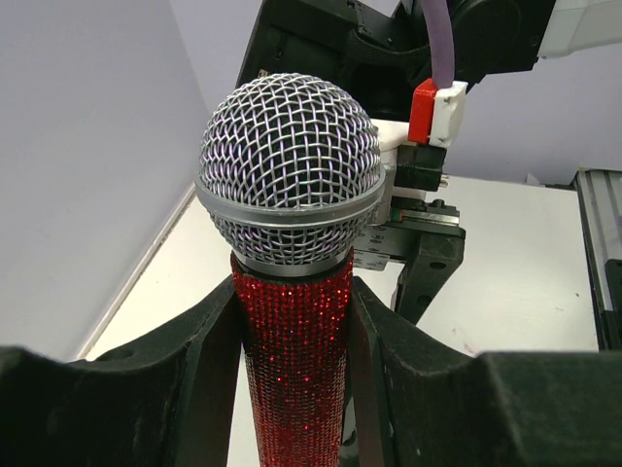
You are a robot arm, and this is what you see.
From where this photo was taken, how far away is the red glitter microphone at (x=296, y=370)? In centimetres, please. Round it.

12

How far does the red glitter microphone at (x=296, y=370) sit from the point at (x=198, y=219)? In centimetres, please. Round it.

66

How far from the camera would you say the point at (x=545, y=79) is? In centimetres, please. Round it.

60

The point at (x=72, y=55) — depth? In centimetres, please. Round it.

51

